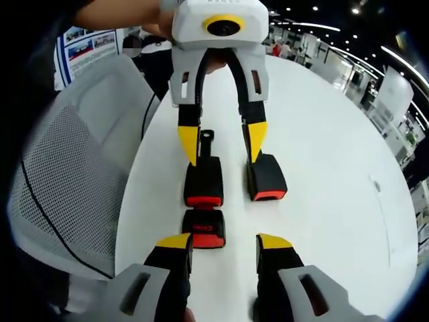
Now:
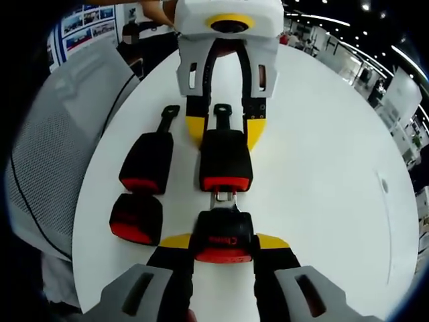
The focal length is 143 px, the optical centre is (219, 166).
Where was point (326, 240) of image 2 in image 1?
[334, 229]
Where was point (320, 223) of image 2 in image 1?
[329, 217]
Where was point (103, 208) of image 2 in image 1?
[156, 225]
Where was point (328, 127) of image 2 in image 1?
[328, 143]
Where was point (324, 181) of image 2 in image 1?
[328, 187]
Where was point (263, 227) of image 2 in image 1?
[293, 223]
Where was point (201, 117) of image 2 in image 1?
moved
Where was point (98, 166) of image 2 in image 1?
[139, 184]
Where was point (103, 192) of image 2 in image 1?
[153, 209]
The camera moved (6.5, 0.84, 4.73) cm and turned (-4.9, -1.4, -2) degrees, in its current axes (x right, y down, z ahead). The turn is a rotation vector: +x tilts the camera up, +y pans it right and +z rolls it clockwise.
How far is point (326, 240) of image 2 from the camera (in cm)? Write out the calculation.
In image 1: (334, 229)
Lens distortion: too large to triangulate
Depth by eye ≈ 12.2 cm
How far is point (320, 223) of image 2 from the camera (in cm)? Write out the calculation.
In image 1: (329, 217)
Lens distortion: too large to triangulate
Depth by eye ≈ 13.5 cm
